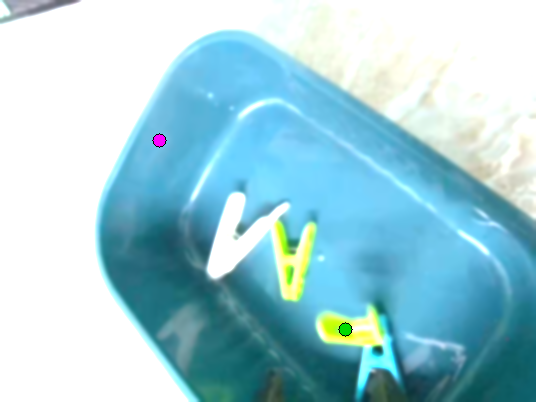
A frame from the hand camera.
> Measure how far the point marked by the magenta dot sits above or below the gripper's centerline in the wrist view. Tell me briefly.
A correction of 2.2 cm up.
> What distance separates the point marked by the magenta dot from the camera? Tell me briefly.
About 22.5 cm.
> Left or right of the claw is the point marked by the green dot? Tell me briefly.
My answer: right.
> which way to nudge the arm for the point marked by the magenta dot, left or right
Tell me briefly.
From what I can see, left.
